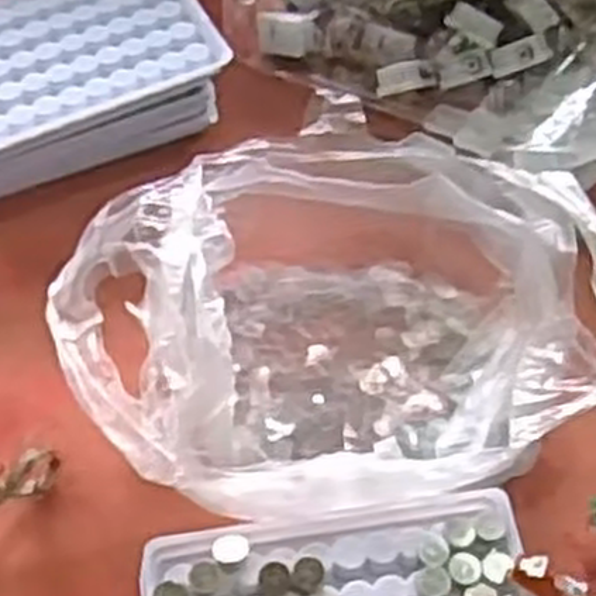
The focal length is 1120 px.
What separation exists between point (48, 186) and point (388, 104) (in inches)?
6.43

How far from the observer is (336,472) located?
398 millimetres

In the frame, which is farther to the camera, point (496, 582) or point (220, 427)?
point (220, 427)

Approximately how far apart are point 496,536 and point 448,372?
0.264 feet

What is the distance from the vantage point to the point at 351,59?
551 mm

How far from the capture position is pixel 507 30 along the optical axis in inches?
21.16

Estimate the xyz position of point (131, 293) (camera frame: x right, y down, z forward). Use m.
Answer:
(-0.064, -0.002, 0.438)

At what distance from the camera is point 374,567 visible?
38.9 cm

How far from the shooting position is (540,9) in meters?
0.530

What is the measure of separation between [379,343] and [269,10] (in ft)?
0.653

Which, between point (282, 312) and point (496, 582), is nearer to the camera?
point (496, 582)

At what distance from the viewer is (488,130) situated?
0.513 meters

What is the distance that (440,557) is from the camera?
388mm

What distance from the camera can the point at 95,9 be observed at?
51.8 cm

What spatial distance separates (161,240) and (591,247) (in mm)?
165

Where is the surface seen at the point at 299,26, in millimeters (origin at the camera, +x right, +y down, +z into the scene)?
(1, -133, 543)

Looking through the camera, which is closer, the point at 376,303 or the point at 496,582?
the point at 496,582

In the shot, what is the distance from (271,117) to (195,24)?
58mm

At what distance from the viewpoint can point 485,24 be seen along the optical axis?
528 millimetres

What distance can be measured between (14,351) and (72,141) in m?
0.100

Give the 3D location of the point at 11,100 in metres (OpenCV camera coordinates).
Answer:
(-0.122, -0.085, 0.485)
